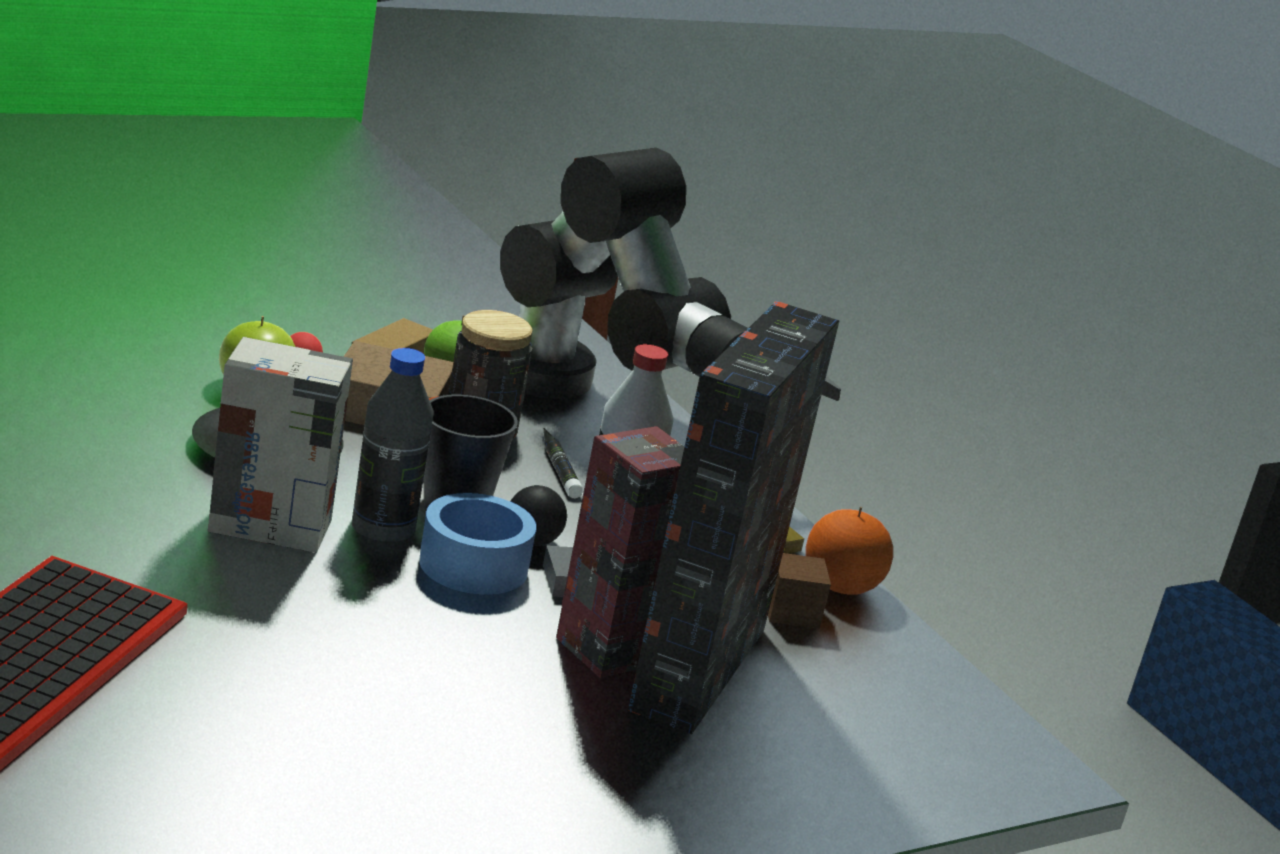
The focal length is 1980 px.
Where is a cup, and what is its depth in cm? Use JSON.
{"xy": [466, 446], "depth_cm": 182.6}
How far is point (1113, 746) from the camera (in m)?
3.22
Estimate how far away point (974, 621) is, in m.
3.52
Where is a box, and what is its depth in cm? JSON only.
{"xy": [731, 512], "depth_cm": 153.5}
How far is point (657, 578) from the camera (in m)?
1.58
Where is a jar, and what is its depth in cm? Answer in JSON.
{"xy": [493, 359], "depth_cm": 197.8}
